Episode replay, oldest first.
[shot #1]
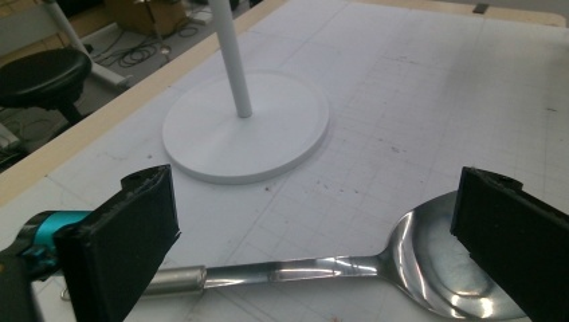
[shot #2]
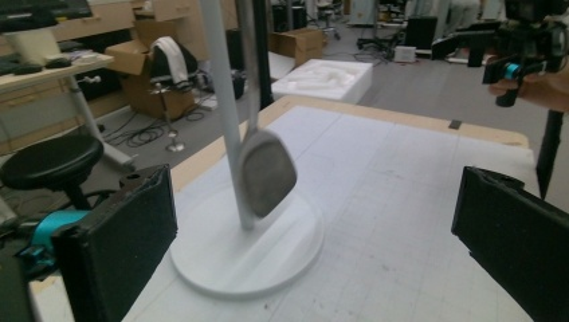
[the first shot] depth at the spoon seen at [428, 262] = 23.3 cm.
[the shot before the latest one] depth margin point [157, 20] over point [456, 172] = 182.2 cm.
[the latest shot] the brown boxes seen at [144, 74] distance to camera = 225.2 cm.
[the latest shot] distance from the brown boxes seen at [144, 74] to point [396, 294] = 242.8 cm.
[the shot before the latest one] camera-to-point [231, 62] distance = 31.1 cm.
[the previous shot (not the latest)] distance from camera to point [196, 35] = 217.7 cm.
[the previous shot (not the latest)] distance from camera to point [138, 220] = 6.8 cm.
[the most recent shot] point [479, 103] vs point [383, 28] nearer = Point [479, 103].
